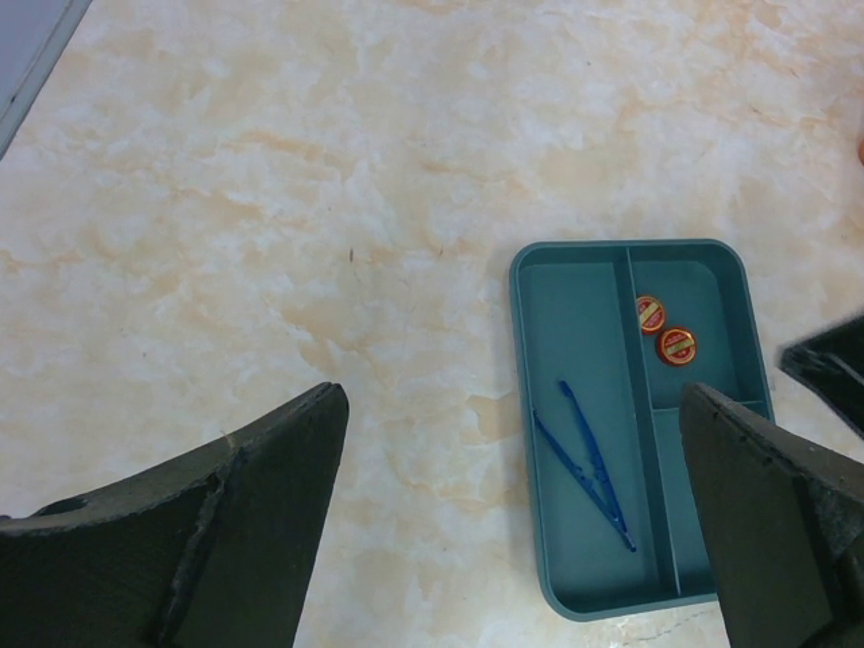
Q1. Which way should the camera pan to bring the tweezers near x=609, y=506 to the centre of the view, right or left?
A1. Right

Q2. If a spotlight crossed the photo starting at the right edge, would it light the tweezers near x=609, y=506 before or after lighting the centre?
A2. Before

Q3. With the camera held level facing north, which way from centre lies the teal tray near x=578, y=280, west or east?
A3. East

